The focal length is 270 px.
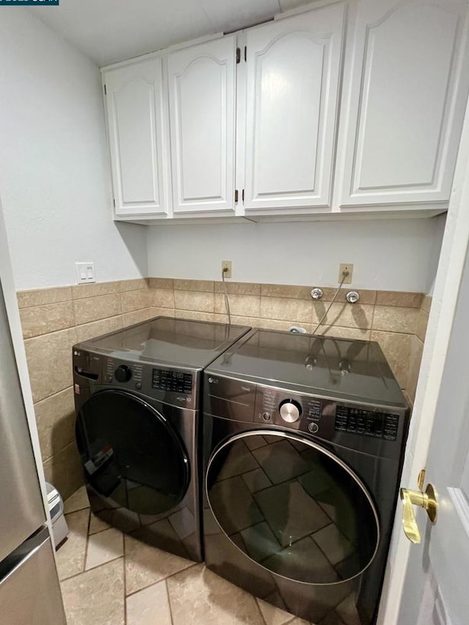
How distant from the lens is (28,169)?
4.02 feet

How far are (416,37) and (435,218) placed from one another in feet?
2.24

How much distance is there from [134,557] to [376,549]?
3.64 ft

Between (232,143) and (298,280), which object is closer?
(232,143)

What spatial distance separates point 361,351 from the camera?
51.4 inches

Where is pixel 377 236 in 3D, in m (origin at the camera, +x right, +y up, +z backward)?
(0.74, 0.39, -1.37)

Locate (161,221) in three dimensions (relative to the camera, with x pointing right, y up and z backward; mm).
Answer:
(-462, 581, -1714)

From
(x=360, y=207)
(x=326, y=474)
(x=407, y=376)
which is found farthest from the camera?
(x=407, y=376)

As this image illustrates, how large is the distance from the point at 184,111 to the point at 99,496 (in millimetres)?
1951

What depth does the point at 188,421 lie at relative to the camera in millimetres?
1029

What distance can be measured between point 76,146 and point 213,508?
1.84 m

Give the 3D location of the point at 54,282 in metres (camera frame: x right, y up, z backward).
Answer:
(-0.91, 0.15, -1.37)

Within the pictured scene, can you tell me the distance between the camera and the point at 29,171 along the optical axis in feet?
4.03

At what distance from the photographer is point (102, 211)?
5.20ft

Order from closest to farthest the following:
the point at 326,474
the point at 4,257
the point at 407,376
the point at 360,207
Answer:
the point at 4,257 < the point at 326,474 < the point at 360,207 < the point at 407,376

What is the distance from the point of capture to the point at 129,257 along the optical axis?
1793 mm

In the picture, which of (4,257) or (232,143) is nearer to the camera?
(4,257)

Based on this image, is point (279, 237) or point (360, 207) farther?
point (279, 237)

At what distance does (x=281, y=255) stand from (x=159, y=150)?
858 mm

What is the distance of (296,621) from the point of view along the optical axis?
1.07 m

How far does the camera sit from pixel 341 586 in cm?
94

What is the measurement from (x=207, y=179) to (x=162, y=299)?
92 cm

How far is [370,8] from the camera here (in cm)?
98
